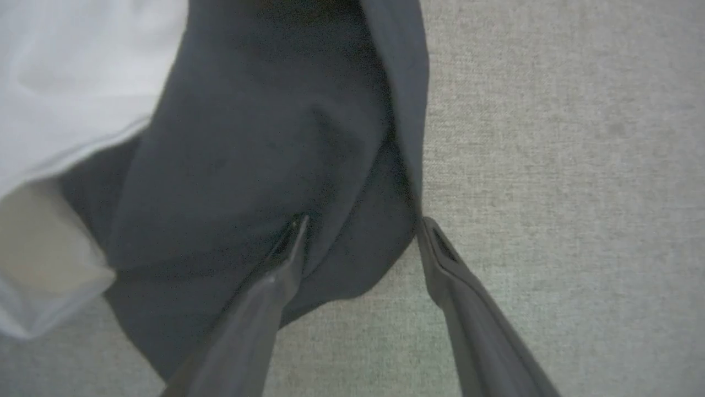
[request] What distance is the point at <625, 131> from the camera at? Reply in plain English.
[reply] That's 12.2 cm.
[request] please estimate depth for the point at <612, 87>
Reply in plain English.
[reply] That's 12.3 cm.
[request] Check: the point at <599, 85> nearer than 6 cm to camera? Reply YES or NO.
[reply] NO.
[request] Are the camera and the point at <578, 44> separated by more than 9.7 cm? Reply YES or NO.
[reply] YES.
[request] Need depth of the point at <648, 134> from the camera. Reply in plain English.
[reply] 12.2 cm or so.
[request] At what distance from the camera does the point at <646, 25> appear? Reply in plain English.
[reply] The depth is 12.2 cm.
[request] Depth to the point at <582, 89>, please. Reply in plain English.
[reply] Depth: 12.3 cm.
